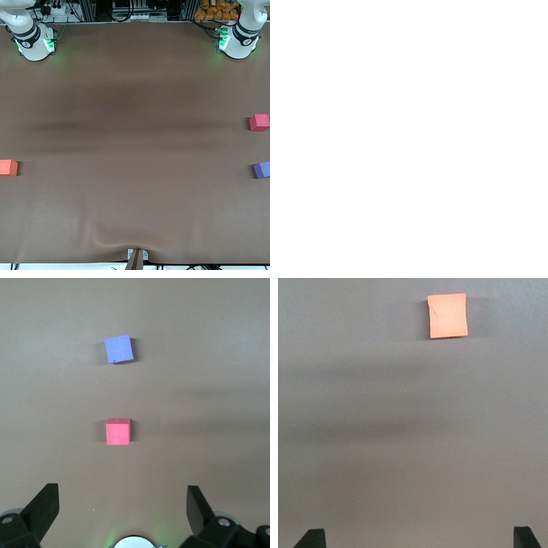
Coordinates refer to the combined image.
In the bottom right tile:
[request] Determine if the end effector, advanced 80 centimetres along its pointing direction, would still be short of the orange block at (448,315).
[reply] nope
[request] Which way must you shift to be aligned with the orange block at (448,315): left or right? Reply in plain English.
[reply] Right, no doubt.
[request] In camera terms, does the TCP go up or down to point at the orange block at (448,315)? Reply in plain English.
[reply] Shift up, then it points at the orange block at (448,315).
